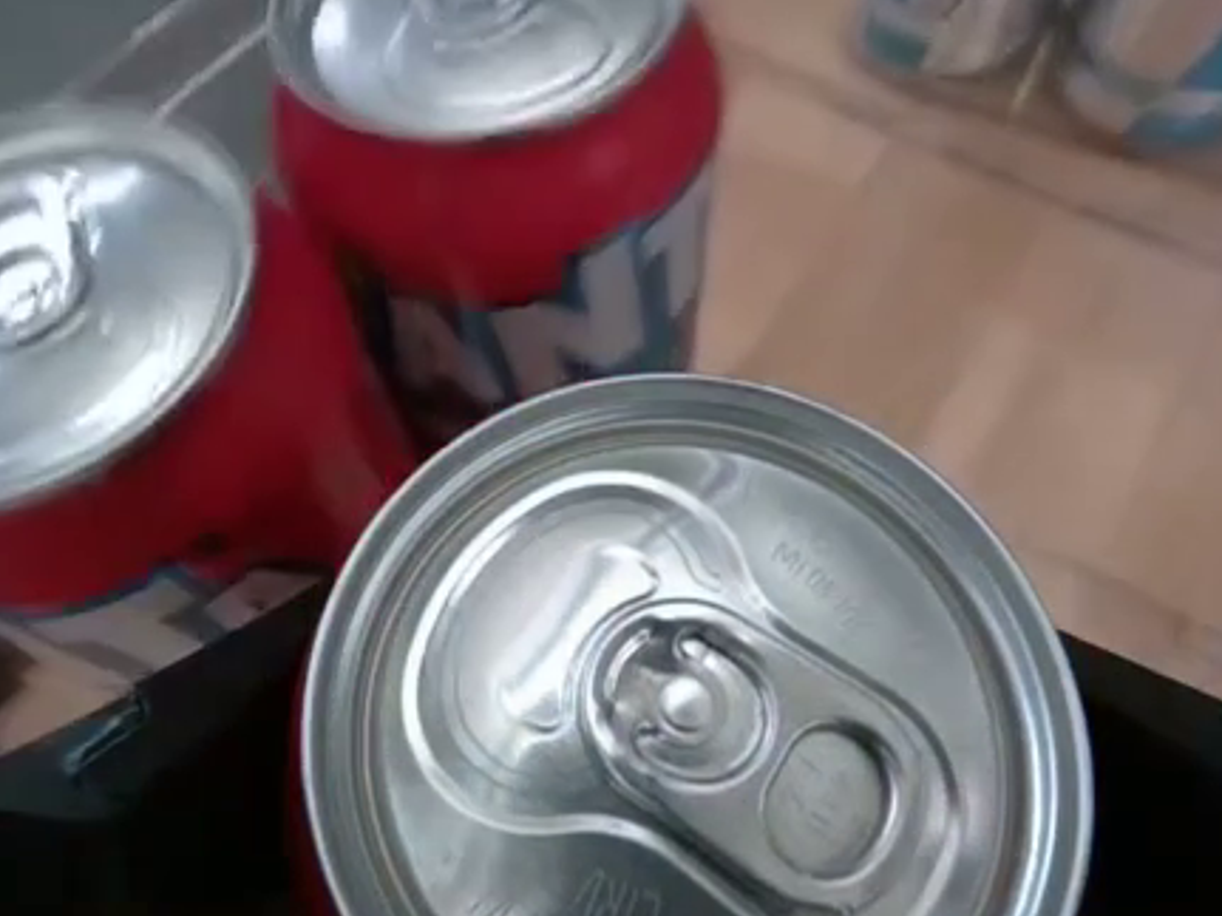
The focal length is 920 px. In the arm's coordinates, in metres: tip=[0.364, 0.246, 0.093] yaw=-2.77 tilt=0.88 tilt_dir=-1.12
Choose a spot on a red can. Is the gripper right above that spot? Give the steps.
Red can: pixel (701, 687)
Spot straight below the gripper: (608, 630)
Error right in the image ~ 0.006 m
Error up in the image ~ -0.020 m
Image right, in the arm's axes = (cos(yaw), sin(yaw)) = (cos(-2.77), sin(-2.77)) = (-0.932, -0.363)
Image up, in the arm's axes = (-sin(yaw), cos(yaw)) = (0.363, -0.932)
Move = error right * image right + error up * image up = 0.006 * (-0.932, -0.363) + (-0.020) * (0.363, -0.932) = (-0.013, 0.016) m
Target = tip + move = (0.364, 0.246) + (-0.013, 0.016) = (0.351, 0.262) m
Length of the move = sqrt((-0.013)**2 + 0.016**2) = 0.021 m
Lined up (within 0.02 m)? 0.021 >= 0.02, so no
